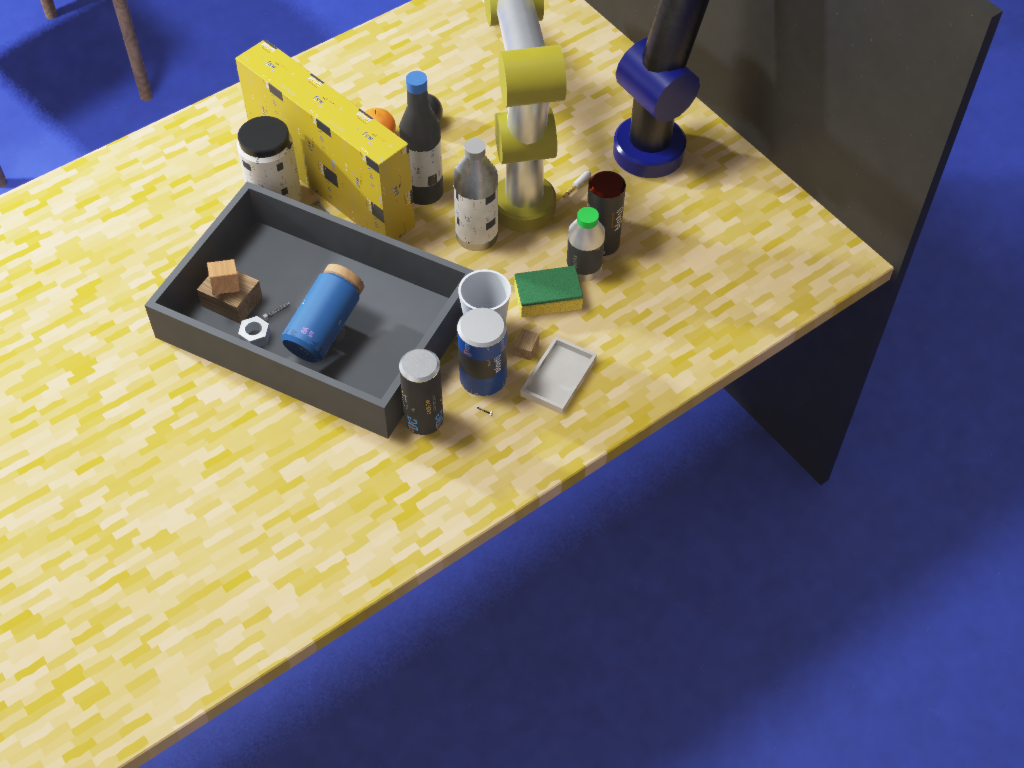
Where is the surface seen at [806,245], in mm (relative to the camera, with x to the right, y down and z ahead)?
(441, -208, 2092)

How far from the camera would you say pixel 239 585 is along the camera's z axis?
1764mm

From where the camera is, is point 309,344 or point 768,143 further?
point 768,143

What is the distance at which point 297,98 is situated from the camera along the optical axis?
79.24 inches

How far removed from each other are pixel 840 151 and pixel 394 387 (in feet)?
2.447

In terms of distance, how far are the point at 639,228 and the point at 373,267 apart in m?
0.405

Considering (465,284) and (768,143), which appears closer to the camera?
(465,284)

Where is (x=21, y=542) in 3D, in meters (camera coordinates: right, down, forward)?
(-0.632, 0.204, 1.797)

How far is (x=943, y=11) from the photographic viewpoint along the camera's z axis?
5.679 feet

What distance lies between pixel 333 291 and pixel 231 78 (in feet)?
4.715

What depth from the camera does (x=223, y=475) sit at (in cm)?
185.6

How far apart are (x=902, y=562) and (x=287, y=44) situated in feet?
5.943

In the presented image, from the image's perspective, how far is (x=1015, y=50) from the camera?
3244 mm

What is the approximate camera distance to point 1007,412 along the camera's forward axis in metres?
2.664

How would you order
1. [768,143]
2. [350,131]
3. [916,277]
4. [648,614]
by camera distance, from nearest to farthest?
[350,131], [768,143], [648,614], [916,277]

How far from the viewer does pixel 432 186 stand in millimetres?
2106

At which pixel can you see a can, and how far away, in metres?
(421, 391), 1.804 metres

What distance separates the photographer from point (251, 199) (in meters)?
2.070

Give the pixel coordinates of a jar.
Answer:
(323, 313)
